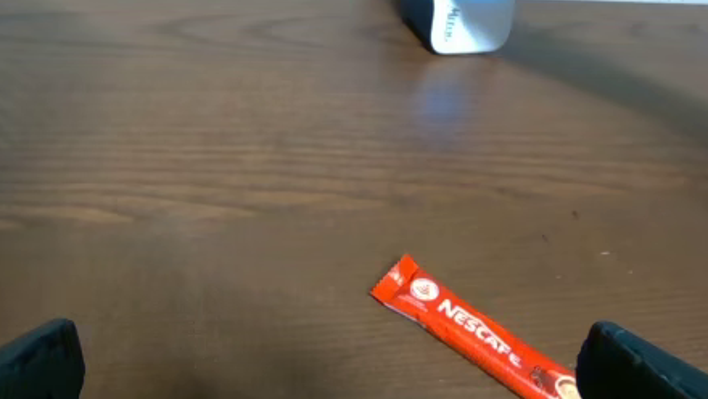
**I want the one farther from the camera, point (563, 349) or point (501, 28).**
point (501, 28)

**What distance separates point (684, 282) from the camera in inches?**
13.1

**What is the true 3D distance from point (684, 282) to point (501, 28) in inches?**
11.2

**Report the depth value at point (544, 7). I need it in inches.**
25.2

**Estimate how far from the lens point (506, 177) is. I need it in inches.**
15.2

**Camera-to-point (660, 263) range in inches?**
13.5

**I'm wondering how far point (246, 361) is from point (660, 263). I need it in inches.**
10.4

